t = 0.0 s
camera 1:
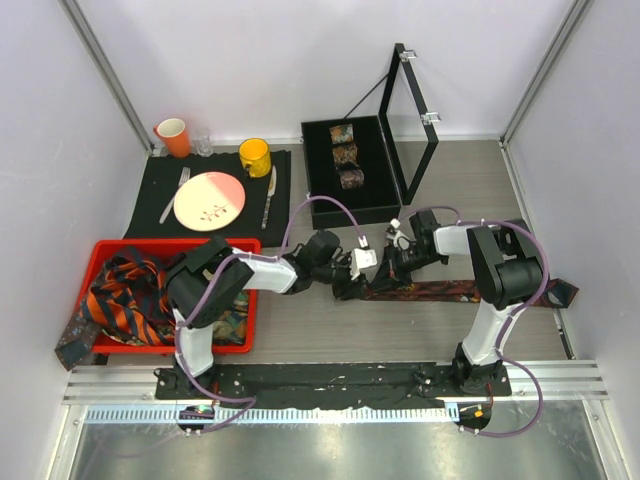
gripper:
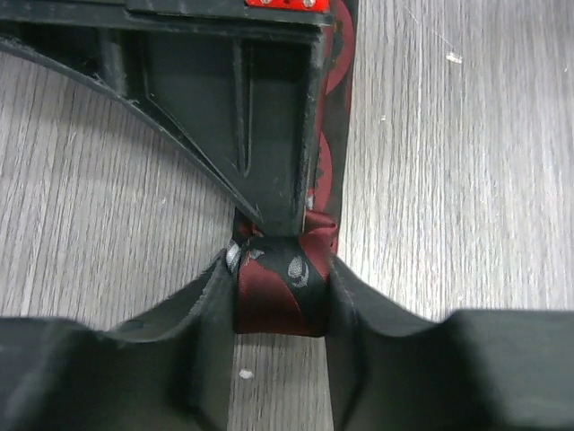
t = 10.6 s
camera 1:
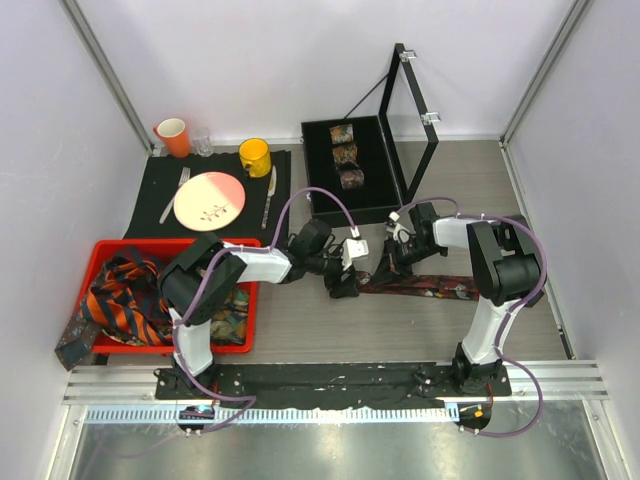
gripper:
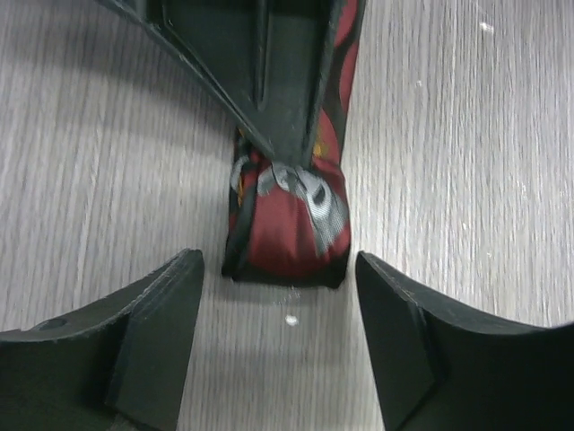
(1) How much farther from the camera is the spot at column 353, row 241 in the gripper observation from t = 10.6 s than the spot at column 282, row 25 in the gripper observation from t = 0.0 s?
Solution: 7.7 cm.
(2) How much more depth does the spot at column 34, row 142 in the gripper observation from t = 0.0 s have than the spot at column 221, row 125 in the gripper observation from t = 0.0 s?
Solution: 3.8 cm.
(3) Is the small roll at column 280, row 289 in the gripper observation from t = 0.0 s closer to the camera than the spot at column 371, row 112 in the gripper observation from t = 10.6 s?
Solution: Yes.
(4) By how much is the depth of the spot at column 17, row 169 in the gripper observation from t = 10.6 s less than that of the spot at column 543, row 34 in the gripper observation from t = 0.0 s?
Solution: 4.3 cm.
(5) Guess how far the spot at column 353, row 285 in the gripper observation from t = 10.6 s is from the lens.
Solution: 16.2 cm.
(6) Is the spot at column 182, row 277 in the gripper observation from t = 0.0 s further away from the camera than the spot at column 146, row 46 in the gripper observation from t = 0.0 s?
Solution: Yes.
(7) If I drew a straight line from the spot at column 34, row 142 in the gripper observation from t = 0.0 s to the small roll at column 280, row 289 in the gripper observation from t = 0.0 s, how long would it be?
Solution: 12.8 cm.
